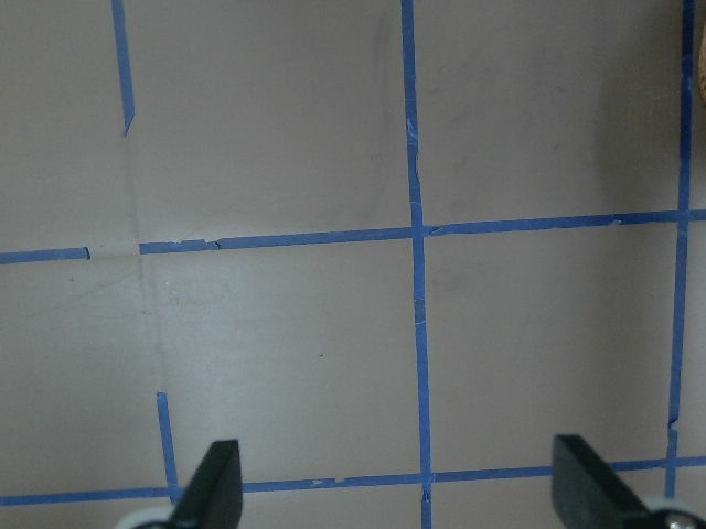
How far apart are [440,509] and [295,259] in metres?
0.283

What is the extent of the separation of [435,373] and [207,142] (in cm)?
29.1

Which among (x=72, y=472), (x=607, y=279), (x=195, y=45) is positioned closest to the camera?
(x=195, y=45)

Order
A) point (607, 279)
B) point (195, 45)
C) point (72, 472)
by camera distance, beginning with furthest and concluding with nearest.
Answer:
point (72, 472) > point (607, 279) > point (195, 45)

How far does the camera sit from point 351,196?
45.1 centimetres

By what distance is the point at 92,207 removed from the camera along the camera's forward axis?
1.488ft

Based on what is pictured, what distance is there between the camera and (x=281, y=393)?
481mm

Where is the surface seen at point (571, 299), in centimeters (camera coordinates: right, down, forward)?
(19.7, 3.1, 46.6)

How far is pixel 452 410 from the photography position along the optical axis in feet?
1.585

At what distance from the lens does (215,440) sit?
1.604 feet

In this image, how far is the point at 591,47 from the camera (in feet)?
1.413

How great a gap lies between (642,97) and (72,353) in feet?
1.829

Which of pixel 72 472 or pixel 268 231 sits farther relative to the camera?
pixel 72 472

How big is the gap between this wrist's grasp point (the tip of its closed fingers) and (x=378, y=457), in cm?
35.5

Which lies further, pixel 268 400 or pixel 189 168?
pixel 268 400

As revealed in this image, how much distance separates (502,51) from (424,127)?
3.53 inches

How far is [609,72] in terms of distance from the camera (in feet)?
1.423

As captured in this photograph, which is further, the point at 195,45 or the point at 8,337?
the point at 8,337

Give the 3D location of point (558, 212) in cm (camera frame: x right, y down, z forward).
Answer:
(17.9, -4.6, 45.3)

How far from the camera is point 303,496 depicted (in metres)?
0.498

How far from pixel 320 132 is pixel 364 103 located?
0.148ft

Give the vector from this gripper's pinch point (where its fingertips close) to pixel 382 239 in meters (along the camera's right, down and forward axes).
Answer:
(0.012, -0.080, 0.297)

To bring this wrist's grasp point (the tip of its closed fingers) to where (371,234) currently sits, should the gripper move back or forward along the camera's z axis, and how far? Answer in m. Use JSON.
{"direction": "forward", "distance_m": 0.296}

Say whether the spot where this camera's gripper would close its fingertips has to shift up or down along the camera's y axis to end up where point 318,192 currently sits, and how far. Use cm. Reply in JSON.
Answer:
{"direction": "up", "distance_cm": 12.1}

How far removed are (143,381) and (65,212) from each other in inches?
6.66

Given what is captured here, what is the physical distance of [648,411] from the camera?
0.484 metres

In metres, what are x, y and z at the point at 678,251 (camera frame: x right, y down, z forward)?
(0.290, -0.011, 0.459)
